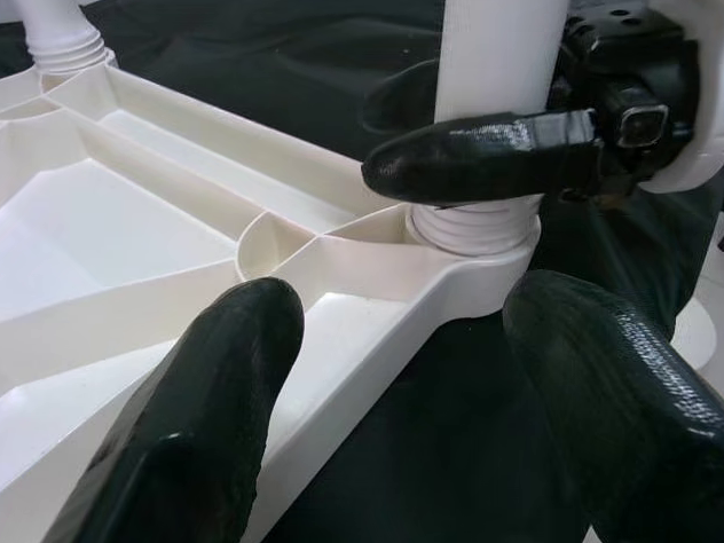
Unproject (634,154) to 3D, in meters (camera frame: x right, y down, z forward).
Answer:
(0.078, -0.034, 0.130)

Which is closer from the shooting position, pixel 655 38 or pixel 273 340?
pixel 273 340

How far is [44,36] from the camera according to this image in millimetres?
277

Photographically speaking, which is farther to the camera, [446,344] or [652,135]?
[446,344]

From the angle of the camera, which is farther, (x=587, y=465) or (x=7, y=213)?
(x=7, y=213)

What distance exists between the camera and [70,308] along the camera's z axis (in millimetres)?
159

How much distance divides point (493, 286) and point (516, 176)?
52 millimetres

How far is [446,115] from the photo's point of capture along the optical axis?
142mm

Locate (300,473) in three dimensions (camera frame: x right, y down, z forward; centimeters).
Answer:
(-1.7, 5.8, 13.2)

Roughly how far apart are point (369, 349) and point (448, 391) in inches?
1.75

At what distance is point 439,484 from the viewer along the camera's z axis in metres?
0.14

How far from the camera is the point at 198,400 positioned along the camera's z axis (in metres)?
0.06

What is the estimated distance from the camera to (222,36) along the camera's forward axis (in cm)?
41.4

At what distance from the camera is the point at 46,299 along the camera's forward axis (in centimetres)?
18.4

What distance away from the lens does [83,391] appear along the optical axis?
5.99 inches

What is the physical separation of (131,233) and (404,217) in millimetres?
130

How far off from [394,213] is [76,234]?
0.499 feet
